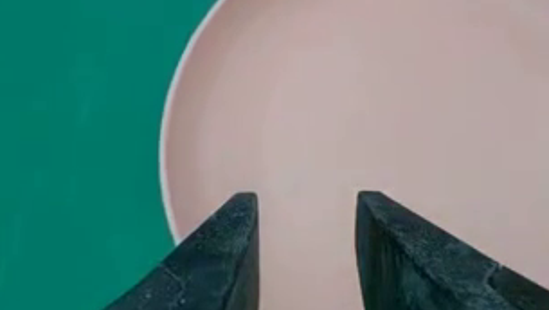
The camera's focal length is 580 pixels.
Subtracting the depth of the spot at column 332, row 168 from that of the spot at column 81, row 20 gives 39 mm.
The camera's distance to the spot at column 159, row 282 comes out to 71 mm.
The camera's distance to the spot at column 125, row 13 comes out to 283 mm.
A straight line from the spot at column 125, row 13 to the spot at column 288, row 143 would be 108 mm long.
The camera is separated from the spot at column 317, row 11 by 263 mm.
The spot at column 288, row 143 lies at roughly 251 mm from the camera.
